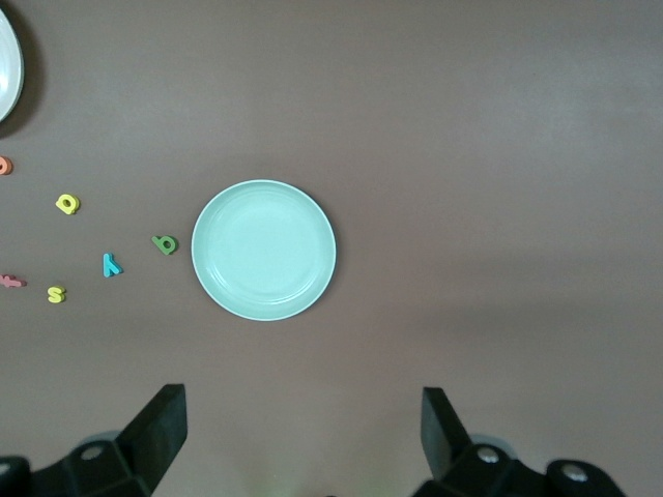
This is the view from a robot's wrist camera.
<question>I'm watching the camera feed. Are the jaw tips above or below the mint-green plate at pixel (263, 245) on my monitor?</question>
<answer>below</answer>
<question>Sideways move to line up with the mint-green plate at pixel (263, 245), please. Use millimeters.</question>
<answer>left 85 millimeters</answer>
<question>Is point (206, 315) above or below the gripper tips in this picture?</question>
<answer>above</answer>
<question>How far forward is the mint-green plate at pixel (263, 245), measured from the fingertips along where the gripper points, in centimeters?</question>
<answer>41.3 centimeters</answer>
